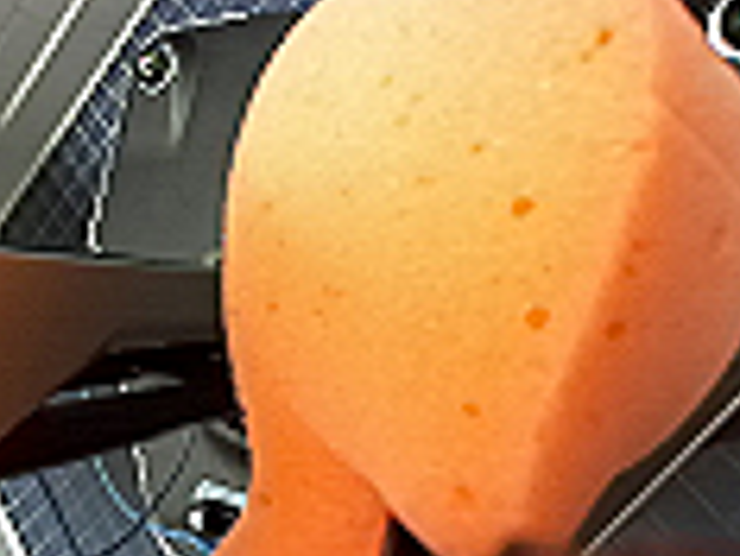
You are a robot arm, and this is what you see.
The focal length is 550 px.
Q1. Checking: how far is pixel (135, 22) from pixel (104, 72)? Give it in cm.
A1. 11.0 cm.

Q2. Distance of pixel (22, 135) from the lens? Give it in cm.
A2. 104.6 cm.

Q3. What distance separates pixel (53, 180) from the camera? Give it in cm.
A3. 105.5 cm.

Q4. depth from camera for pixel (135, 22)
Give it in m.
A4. 0.994 m.

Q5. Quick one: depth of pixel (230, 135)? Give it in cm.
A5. 57.4 cm.

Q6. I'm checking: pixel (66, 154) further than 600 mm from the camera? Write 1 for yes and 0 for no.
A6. 1

